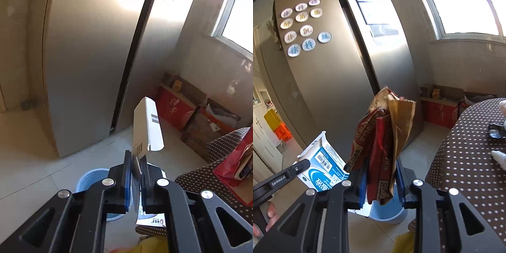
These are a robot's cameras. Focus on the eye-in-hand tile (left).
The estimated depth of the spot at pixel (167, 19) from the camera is 24 inches.
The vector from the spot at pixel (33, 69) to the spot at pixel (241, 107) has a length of 63 inches.
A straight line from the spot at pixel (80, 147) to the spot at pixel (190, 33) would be 54 inches long.
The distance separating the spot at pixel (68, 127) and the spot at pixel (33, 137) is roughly 17 inches.
